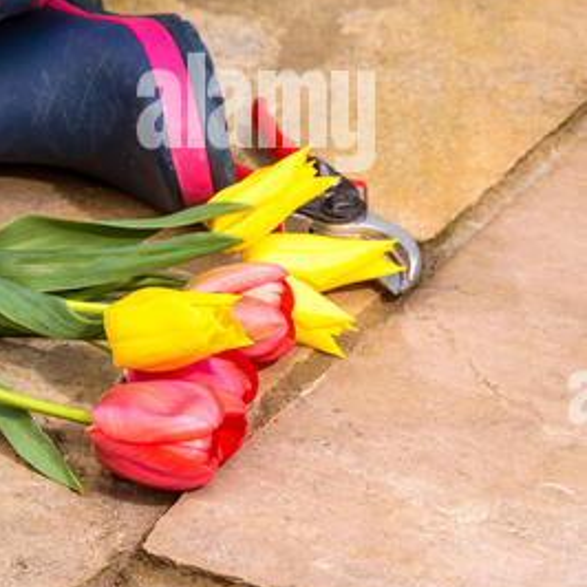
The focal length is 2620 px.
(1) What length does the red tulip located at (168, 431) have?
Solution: 0.07 m.
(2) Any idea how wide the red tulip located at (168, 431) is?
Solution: 0.05 m.
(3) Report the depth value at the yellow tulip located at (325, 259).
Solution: 1.25 m.
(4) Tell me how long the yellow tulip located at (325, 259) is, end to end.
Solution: 0.08 m.
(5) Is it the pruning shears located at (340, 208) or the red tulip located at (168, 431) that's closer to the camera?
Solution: The red tulip.
